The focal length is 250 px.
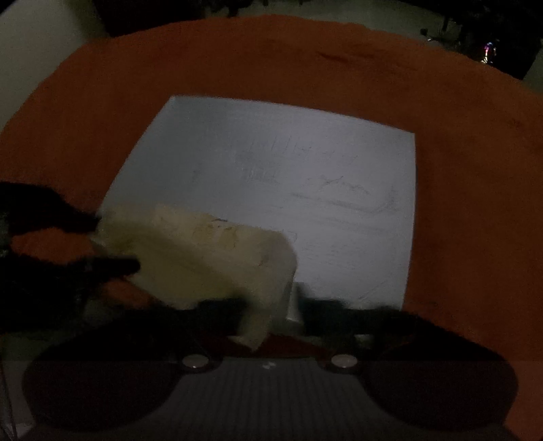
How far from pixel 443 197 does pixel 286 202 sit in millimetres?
207

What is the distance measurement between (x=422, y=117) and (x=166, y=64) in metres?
0.52

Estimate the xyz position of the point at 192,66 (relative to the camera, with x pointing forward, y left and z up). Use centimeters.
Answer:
(40.6, 16.9, 34.0)

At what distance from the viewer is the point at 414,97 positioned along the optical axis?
340 millimetres

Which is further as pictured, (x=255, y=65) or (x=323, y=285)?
(x=255, y=65)

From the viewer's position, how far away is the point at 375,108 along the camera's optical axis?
331mm

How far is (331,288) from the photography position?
0.732 feet

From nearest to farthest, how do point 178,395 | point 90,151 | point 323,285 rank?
point 178,395
point 323,285
point 90,151

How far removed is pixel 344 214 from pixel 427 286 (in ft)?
0.42

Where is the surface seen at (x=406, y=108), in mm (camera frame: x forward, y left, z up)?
(330, -209, 203)

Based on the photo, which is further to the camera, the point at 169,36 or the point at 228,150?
the point at 169,36

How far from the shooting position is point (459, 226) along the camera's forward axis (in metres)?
0.26

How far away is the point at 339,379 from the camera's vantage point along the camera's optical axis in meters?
0.05

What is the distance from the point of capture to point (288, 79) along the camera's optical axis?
14.38 inches

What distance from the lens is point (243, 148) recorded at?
0.28 metres

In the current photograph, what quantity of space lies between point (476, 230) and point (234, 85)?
428mm

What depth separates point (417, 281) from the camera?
0.805 ft

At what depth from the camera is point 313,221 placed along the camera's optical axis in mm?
246

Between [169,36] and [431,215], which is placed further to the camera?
[169,36]

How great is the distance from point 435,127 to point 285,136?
0.25 metres

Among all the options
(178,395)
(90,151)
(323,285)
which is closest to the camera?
(178,395)

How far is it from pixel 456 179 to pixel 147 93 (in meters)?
0.55

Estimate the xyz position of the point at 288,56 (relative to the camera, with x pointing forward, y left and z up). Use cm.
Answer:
(39.4, -2.4, 33.9)
